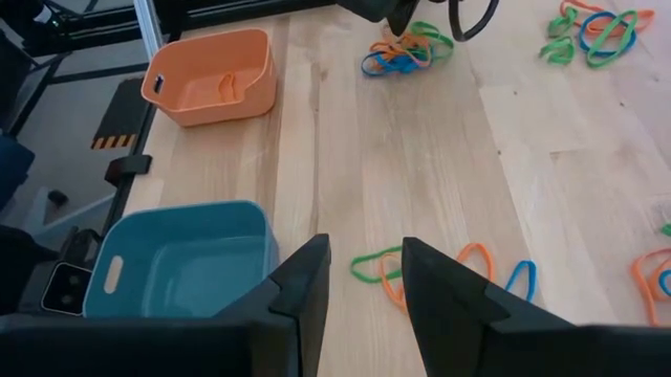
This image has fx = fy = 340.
(1) With the gripper fingers opening to 70 mm, is the orange basket at 211,79 narrow enough to fit between them?
Solution: No
(2) To bring the teal basket at 187,256 over to the orange basket at 211,79, does the robot need to move it down or up in the image?
Solution: Up
